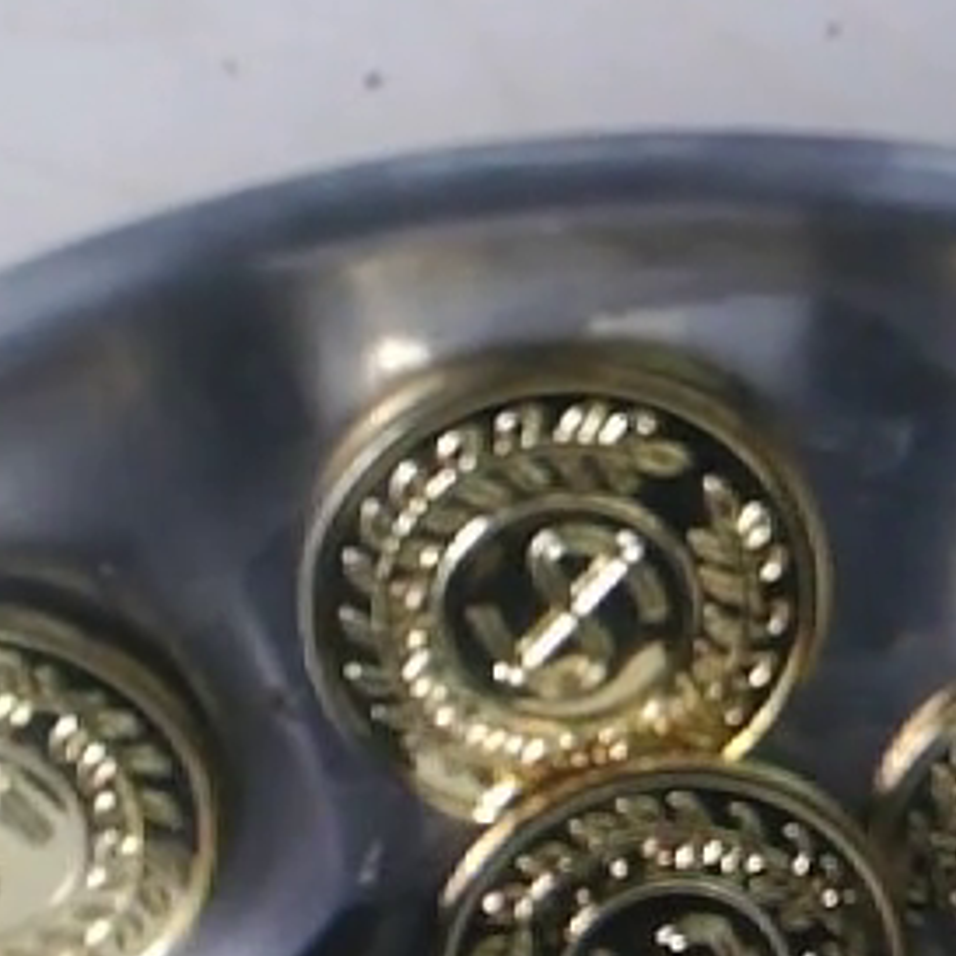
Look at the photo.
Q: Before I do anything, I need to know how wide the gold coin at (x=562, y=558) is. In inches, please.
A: It measures about 1.4 inches.
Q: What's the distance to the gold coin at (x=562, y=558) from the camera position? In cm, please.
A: 11.3 centimetres, roughly.
